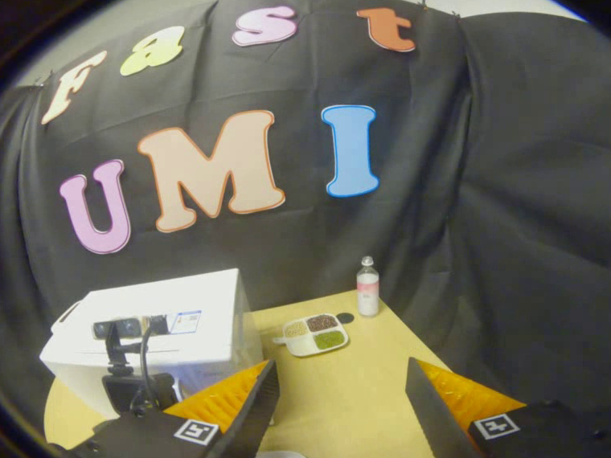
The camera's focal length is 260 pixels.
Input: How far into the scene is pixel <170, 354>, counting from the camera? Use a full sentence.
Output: As far as I can tell, pixel <170, 354> is 28.6cm from the camera.
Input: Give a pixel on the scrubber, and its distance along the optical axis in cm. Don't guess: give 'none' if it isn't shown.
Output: none
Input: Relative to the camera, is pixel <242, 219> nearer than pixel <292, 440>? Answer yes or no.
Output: No.
